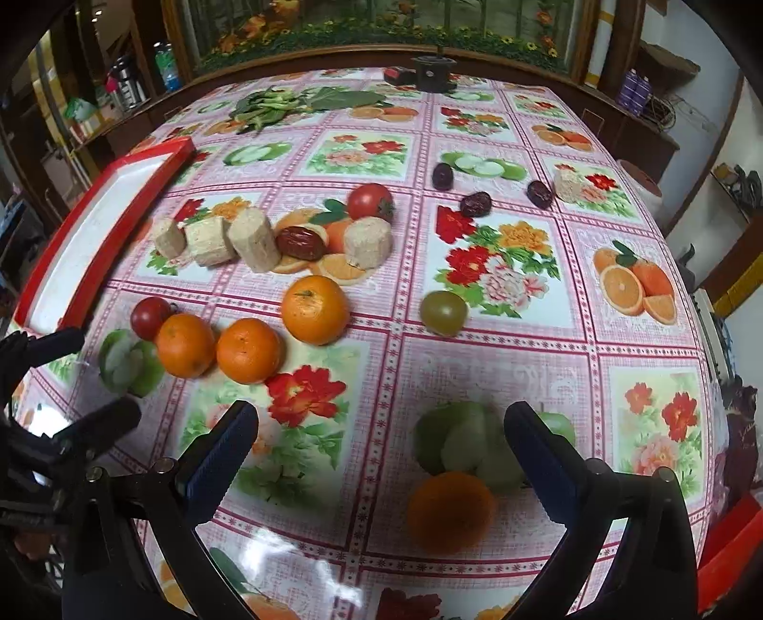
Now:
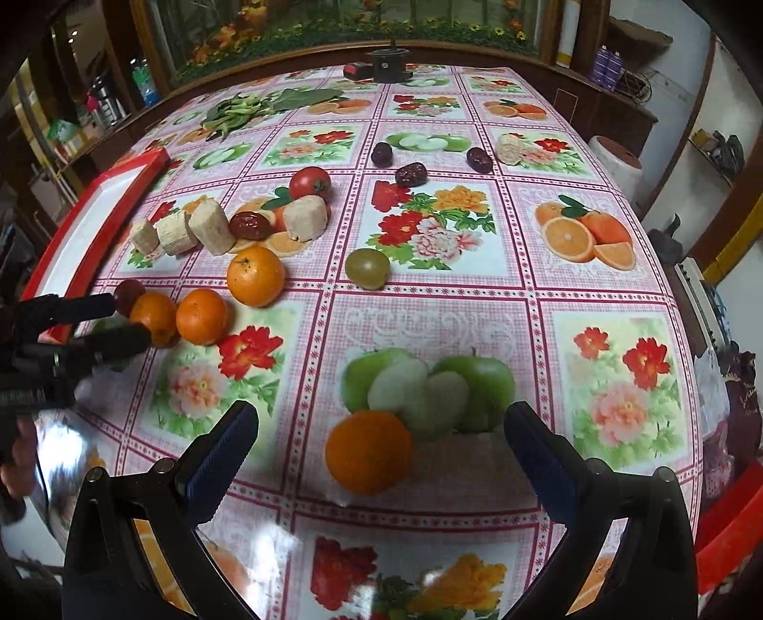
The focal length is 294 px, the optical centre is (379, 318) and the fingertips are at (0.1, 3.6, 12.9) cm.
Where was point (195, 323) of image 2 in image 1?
[243, 361]
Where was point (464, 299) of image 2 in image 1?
[534, 351]
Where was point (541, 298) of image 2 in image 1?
[600, 352]
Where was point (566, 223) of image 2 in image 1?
[620, 272]
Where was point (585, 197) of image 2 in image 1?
[635, 243]
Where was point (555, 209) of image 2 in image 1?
[610, 256]
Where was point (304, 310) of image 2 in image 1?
[370, 352]
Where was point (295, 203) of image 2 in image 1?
[356, 224]
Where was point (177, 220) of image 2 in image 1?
[213, 227]
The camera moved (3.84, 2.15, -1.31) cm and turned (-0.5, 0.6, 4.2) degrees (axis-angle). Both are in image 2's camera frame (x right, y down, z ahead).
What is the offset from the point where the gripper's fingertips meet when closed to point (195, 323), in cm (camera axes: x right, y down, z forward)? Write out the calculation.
Match in image 1: (243, 361)
Lens distortion: too large to triangulate
Depth ≈ 14.0 cm
Right of the camera ≈ -10.2 cm
Down from the camera ≈ 0.3 cm
From the fingertips = (right, down, depth) − fingertips = (-10.2, 0.3, 14.0) − (0.1, 3.6, 12.9) = (-10.3, -3.3, 1.1) cm
Between the fingers? no
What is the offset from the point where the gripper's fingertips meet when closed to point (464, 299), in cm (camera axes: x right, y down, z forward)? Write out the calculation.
Match in image 1: (534, 351)
Lens distortion: too large to triangulate
Depth ≈ 16.2 cm
Right of the camera = (x − centre x) × depth / focal length = (464 − 379) × 16.2 / 294 = 4.7 cm
Down from the camera = (y − centre y) × depth / focal length = (299 − 318) × 16.2 / 294 = -1.0 cm
From the fingertips = (right, down, depth) − fingertips = (4.7, -1.0, 16.2) − (0.1, 3.6, 12.9) = (4.6, -4.6, 3.3) cm
Between the fingers? no
